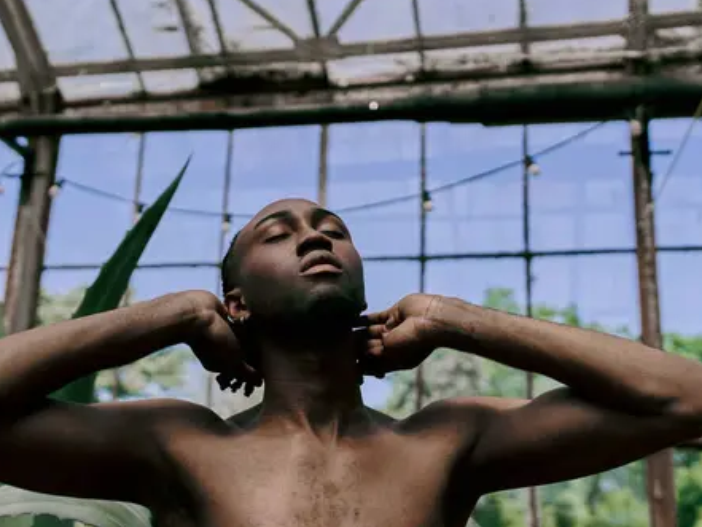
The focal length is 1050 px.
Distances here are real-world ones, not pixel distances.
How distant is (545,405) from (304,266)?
354 mm

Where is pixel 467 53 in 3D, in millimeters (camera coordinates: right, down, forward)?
(686, -1242, 6221)

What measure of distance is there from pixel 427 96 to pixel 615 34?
106 inches

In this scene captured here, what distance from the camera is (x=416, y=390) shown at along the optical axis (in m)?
5.84

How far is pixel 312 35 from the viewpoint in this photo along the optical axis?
20.3ft

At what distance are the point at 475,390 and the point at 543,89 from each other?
2775mm

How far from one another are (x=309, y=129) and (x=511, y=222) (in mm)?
1344

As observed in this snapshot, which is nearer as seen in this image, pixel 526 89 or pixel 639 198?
pixel 526 89

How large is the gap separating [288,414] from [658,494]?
410cm

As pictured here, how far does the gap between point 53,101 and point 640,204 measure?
3.58m

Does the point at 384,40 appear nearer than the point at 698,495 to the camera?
Yes

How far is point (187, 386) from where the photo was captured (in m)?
5.99

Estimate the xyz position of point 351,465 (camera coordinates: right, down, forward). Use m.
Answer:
(0.00, 0.25, 1.27)

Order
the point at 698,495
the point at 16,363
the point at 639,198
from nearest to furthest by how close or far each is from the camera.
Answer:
the point at 16,363, the point at 639,198, the point at 698,495

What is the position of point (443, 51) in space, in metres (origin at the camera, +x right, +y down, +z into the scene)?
(0.55, -1.26, 6.24)

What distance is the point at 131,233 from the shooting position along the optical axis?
1.99 meters

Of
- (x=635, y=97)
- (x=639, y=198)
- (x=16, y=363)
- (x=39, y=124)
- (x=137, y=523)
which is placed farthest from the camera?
(x=639, y=198)

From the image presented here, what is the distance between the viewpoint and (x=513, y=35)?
6.09 meters

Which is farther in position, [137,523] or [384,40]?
[384,40]

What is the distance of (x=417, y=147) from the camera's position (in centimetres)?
621

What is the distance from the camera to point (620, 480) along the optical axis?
20.2ft

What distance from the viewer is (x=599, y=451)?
130 centimetres

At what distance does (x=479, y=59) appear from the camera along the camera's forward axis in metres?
6.19
